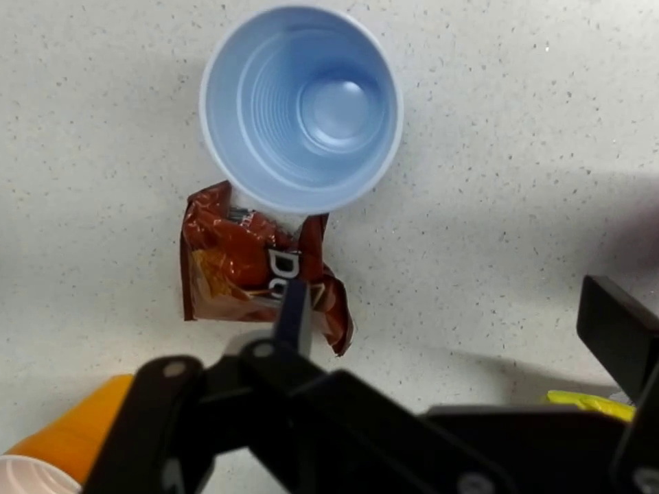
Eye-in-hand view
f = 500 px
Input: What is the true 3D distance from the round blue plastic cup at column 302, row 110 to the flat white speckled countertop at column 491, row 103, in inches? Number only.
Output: 4.8
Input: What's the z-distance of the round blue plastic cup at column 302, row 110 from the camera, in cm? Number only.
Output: 33.1
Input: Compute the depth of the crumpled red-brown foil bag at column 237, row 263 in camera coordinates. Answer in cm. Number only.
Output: 30.4
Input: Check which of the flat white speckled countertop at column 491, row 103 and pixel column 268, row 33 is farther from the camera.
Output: flat white speckled countertop at column 491, row 103
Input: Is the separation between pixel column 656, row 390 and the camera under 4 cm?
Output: no
